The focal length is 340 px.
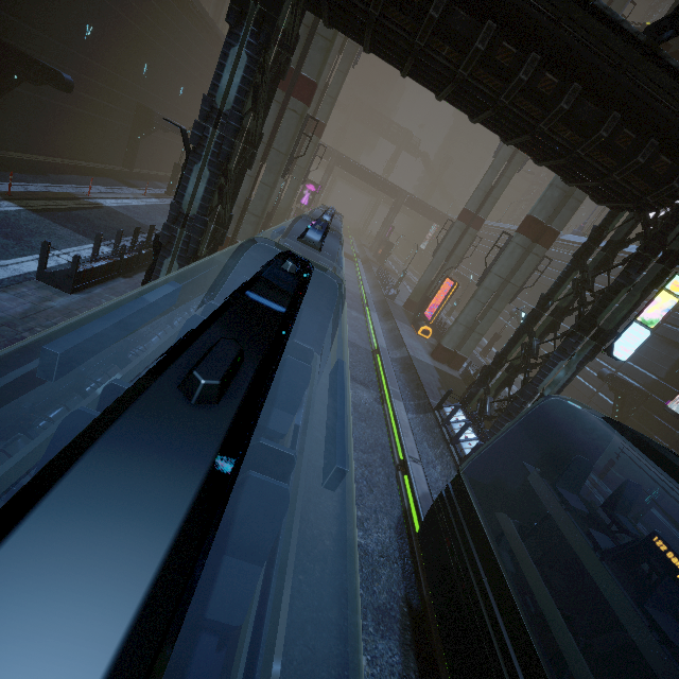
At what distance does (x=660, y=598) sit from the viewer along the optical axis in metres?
4.35

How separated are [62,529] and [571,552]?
9091mm

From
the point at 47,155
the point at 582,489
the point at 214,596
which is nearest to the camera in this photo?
the point at 214,596

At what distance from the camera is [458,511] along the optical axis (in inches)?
289

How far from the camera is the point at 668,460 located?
5.25m

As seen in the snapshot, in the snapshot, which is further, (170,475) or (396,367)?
(396,367)

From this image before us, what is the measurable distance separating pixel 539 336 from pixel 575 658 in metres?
12.2

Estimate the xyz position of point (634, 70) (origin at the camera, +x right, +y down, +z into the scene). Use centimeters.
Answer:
(741, -675, 852)

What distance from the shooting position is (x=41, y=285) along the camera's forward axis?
32.5ft

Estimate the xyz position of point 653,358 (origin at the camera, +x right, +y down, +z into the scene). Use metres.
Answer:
(20.73, 1.23, 22.45)

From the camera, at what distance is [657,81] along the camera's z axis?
333 inches

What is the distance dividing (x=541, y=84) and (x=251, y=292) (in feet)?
33.7

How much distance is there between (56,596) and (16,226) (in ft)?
53.2

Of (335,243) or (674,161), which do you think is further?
(335,243)

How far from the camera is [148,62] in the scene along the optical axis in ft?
81.7

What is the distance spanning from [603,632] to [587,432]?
3.47m

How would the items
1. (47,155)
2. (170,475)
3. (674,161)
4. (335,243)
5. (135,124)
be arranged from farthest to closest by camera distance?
(135,124) → (47,155) → (335,243) → (674,161) → (170,475)

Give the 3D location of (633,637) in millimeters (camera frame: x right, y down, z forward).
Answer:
(3557, 3595, 4102)

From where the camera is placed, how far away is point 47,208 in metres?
14.4

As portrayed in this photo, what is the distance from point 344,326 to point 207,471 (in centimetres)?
2228

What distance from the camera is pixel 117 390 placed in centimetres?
262

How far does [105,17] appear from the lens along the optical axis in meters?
19.7

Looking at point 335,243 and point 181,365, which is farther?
point 335,243
